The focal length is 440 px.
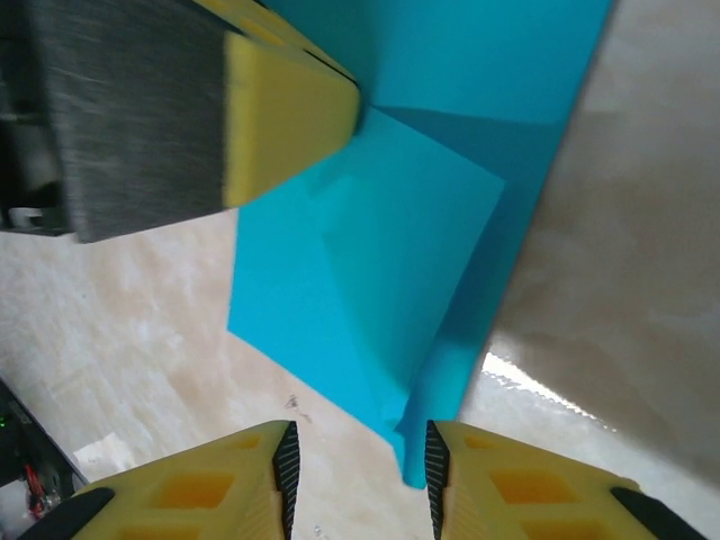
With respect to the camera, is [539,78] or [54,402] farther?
[54,402]

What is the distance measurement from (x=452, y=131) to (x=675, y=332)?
6.2cm

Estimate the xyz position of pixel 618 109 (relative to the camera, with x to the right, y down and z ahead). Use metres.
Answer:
(0.049, -0.031, 0.083)

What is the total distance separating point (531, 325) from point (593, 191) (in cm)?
3.2

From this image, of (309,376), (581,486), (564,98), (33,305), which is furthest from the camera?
(33,305)

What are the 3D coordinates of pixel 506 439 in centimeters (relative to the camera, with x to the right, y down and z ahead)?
(2.6, 3.0, 7.9)

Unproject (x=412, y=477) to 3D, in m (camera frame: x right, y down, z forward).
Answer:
(0.016, 0.062, 0.135)

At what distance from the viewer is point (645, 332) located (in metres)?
0.088

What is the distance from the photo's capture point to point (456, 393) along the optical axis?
0.389 feet

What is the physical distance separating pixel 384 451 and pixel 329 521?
0.050 m

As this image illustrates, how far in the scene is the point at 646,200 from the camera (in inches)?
3.27

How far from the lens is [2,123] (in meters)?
0.090

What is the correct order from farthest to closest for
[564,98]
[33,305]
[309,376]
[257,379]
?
[33,305] > [257,379] > [309,376] > [564,98]

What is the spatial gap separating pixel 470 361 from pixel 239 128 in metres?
0.078

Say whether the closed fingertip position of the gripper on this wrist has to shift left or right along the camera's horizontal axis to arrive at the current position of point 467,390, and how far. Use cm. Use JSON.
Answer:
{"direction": "right", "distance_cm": 2.8}

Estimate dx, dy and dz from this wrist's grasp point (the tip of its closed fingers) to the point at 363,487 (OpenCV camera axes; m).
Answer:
(0.001, 0.037, 0.057)

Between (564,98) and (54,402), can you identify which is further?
(54,402)

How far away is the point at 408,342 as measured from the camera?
12.4 cm

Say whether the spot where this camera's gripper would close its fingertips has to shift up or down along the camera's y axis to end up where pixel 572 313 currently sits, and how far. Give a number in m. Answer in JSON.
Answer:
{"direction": "up", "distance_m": 0.027}

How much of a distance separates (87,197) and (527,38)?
95mm

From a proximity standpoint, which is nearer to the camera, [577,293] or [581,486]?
[581,486]

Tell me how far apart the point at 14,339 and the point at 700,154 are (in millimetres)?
491

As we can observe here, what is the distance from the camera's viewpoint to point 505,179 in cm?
9.8

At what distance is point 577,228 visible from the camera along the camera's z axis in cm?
9.2

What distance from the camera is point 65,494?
37.5 cm

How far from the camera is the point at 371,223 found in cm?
12.3

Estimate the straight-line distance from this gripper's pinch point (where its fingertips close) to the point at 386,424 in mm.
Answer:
45
